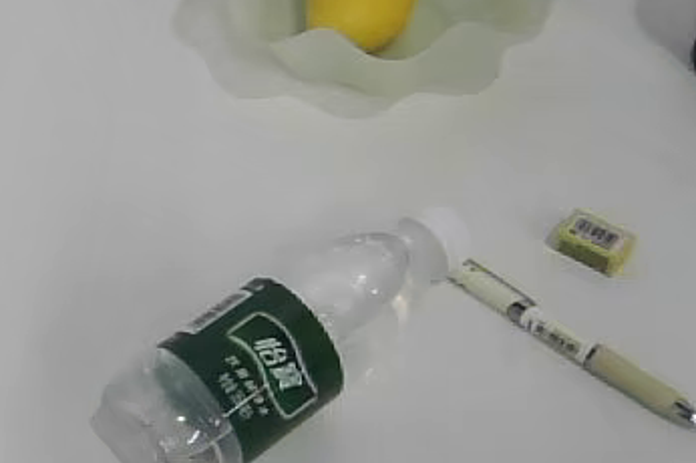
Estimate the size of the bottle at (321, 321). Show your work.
True size: about 17.7 cm
Endpoints: (122, 462), (461, 223)
Size in pixels = sqrt((461 - 122)^2 + (462 - 223)^2) = 415 px
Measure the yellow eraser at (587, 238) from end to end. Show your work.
True size: about 3.3 cm
Endpoints: (560, 226), (626, 257)
Size in pixels = sqrt((626 - 560)^2 + (257 - 226)^2) = 73 px
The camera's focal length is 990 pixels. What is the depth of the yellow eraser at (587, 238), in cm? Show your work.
Distance from the camera = focal length * true size / size in pixels = 990 * 3.3 / 73 = 44.8 cm
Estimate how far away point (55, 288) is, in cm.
46.6
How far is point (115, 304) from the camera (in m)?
0.459
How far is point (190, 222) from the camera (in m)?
0.494
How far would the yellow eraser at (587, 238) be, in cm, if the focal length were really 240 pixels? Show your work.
Distance from the camera = focal length * true size / size in pixels = 240 * 3.3 / 73 = 10.8 cm
